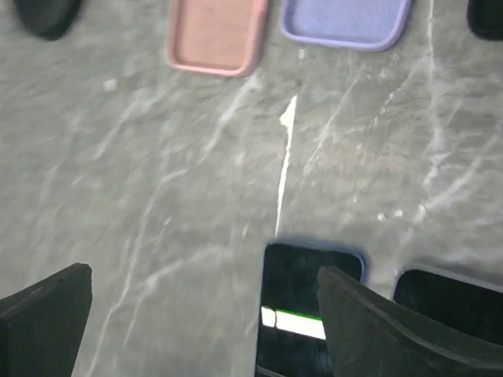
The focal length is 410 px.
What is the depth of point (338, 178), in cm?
26.6
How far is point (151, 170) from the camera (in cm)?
35.0
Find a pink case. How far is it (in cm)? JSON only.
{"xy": [215, 25], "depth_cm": 29.9}
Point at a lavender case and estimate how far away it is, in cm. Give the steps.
Position in the image: (349, 23)
Opposite edges: (280, 25), (403, 25)
Span in the image = 403 − 280 = 123 px
Real span ≈ 7.6 cm
Distance = focal length × real span / span in the image = 410 × 7.6 / 123 = 25.3 cm
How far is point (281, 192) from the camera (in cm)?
28.9
